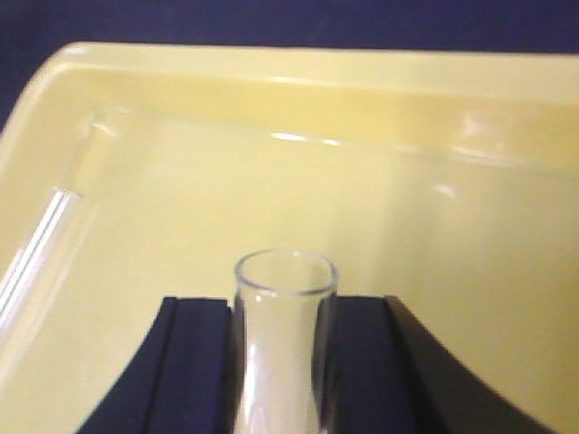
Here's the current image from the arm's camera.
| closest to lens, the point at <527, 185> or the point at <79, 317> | point at <527, 185> |
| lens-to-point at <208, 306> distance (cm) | 10.6 |
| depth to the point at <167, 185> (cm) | 28.6 |
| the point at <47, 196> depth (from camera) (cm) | 32.3 |
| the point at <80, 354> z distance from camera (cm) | 28.5 |
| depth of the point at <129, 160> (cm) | 30.9 |
